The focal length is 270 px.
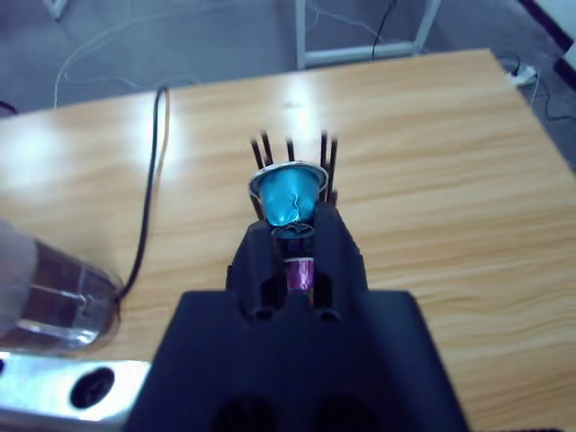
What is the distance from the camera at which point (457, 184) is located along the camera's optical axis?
365 millimetres

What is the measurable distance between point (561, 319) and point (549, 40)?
245.0 cm

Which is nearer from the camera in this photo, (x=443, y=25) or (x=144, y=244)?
(x=144, y=244)

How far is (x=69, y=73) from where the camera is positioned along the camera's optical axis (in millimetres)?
1726

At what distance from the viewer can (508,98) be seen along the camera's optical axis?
1.405ft

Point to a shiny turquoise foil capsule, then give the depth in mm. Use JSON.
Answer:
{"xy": [288, 193], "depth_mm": 116}

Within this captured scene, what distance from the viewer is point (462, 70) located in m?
0.460

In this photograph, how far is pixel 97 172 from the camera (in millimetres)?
399

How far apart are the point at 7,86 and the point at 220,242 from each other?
8.265ft

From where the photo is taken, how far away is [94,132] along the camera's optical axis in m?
0.435

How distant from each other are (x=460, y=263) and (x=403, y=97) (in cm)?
28.2

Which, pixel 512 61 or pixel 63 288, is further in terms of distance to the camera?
pixel 512 61

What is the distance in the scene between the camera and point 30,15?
211.5 centimetres

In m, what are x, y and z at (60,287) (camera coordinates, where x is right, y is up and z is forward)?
(-0.207, -0.052, 0.233)

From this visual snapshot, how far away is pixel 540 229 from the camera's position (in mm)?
334

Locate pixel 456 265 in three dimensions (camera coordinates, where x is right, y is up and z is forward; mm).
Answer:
(193, -45, 319)

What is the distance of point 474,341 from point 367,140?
0.292 meters

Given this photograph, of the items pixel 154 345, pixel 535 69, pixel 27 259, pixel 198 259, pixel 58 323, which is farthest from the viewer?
pixel 535 69
